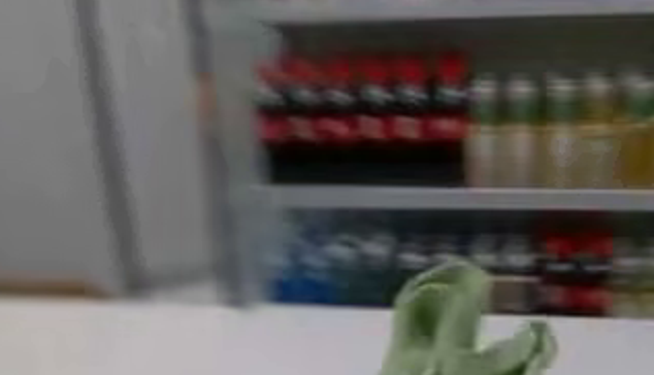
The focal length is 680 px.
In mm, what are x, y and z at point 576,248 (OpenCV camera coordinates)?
(509, 122, 1332)

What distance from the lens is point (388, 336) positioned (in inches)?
24.22

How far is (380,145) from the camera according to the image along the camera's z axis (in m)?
1.371

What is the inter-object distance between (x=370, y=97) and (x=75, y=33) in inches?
45.83

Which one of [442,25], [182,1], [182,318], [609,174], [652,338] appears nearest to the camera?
[652,338]

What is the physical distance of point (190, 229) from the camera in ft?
7.382

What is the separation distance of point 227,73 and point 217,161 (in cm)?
17.3

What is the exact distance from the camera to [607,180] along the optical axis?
4.173 feet

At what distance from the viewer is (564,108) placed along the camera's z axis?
1.274 metres

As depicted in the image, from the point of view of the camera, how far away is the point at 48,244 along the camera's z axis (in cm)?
241.1

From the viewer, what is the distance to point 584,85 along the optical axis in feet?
4.224

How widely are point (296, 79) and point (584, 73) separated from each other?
58.9 cm

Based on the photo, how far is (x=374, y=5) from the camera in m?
1.306

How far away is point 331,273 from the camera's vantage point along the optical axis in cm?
144.3

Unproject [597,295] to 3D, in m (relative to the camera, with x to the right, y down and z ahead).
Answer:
(0.550, 0.218, 1.316)

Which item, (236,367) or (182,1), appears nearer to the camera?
(236,367)

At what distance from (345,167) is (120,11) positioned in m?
1.025

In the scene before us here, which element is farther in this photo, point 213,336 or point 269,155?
point 269,155

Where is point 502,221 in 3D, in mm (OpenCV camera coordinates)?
(408, 79, 1546)

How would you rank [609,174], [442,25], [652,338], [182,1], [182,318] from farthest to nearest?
1. [182,1]
2. [442,25]
3. [609,174]
4. [182,318]
5. [652,338]

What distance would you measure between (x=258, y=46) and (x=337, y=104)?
32.1cm

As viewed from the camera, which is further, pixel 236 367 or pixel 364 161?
pixel 364 161

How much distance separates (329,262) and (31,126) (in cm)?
128.5
